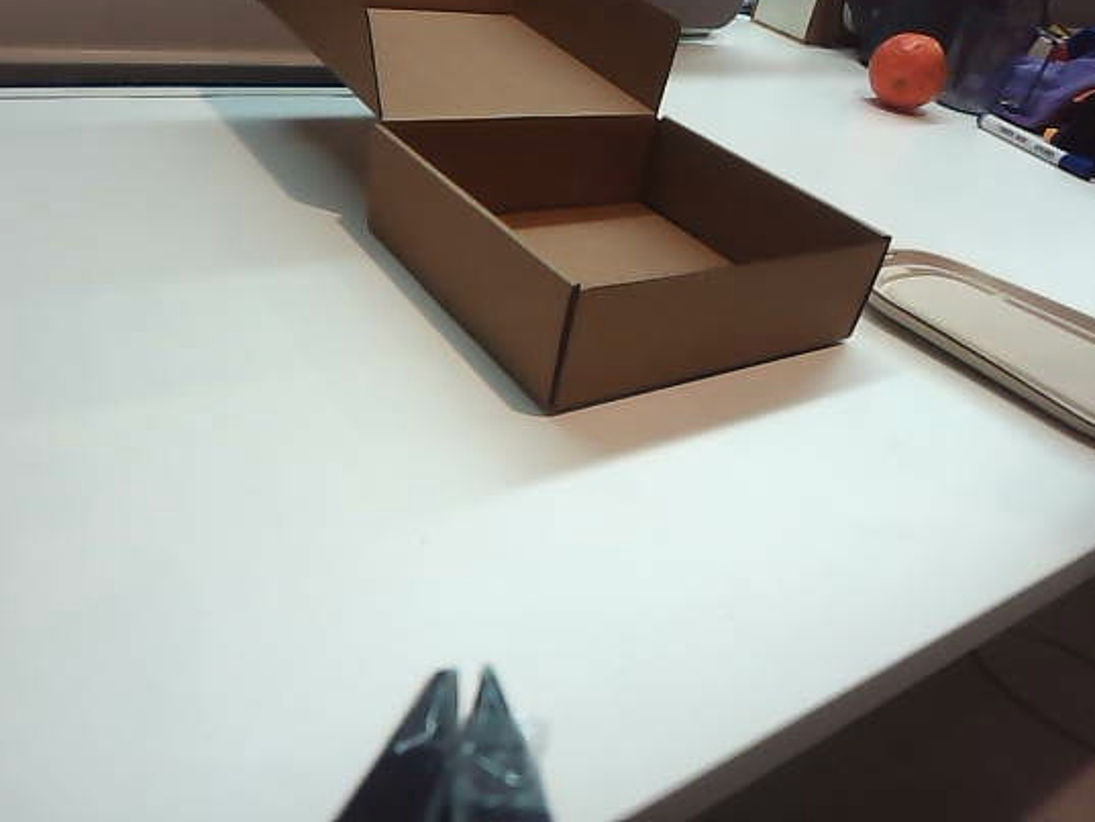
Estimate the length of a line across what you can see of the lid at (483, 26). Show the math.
True size ~ 25.5 cm
Endpoints: (269, 7), (675, 44)
Size in pixels = sqrt((675 - 269)**2 + (44 - 7)**2) = 408 px
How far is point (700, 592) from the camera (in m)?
0.327
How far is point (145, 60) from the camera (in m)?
0.657
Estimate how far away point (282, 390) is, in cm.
38.0
